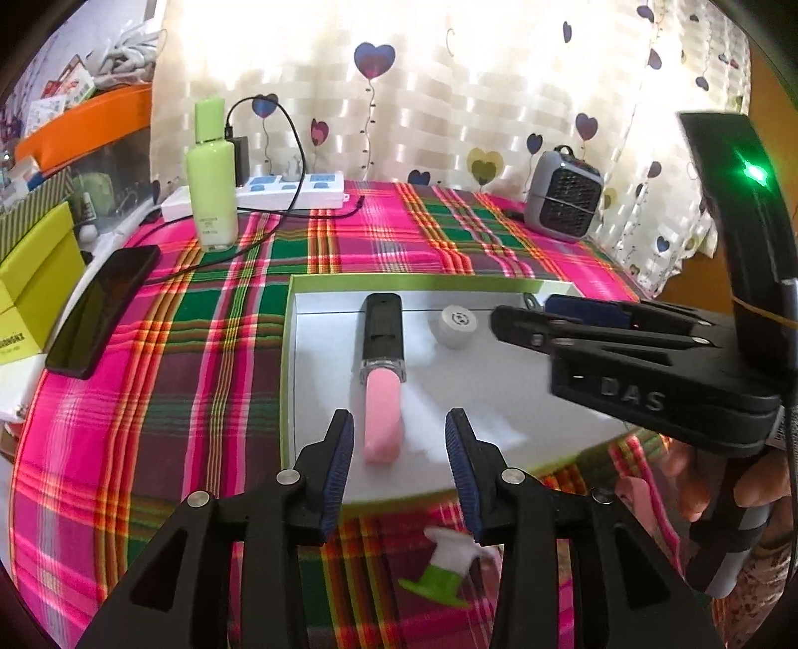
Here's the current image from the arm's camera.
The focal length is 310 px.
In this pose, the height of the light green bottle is six inches.
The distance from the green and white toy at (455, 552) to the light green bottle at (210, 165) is thirteen inches.
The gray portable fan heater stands five inches high.
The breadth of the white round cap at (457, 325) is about one inch.
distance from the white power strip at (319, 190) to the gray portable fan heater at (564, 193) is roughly thirteen inches
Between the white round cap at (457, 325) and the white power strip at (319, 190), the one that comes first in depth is the white round cap.
